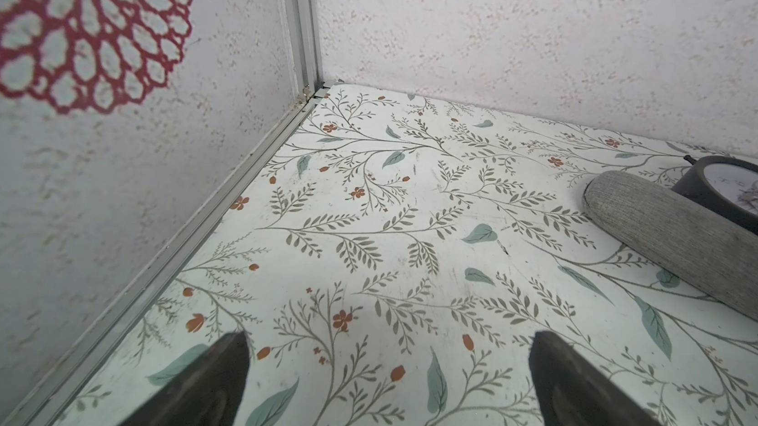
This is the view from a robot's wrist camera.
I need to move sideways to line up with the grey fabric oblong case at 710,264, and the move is 22.8 centimeters right.
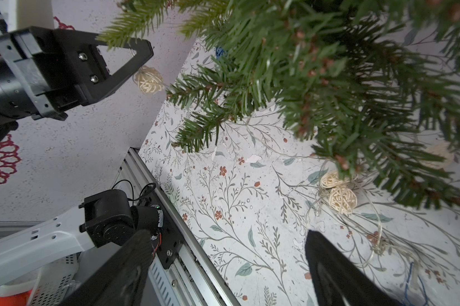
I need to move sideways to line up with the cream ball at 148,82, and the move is 9.2 centimeters left.
